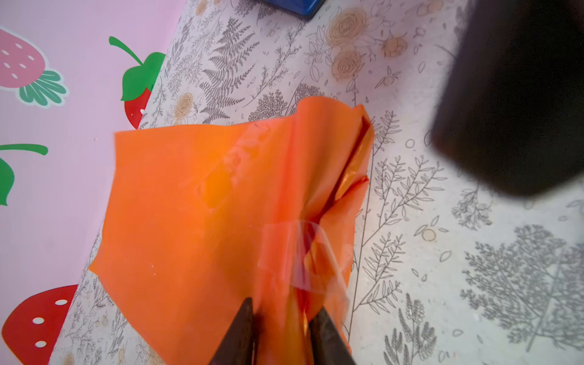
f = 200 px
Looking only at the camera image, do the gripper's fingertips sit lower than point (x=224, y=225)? Yes
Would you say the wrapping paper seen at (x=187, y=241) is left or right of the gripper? Left
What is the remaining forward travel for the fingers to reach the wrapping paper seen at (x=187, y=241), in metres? 0.035 meters
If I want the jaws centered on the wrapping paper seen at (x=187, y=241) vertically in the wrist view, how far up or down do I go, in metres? Up 0.006 meters
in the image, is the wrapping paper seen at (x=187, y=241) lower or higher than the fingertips Higher
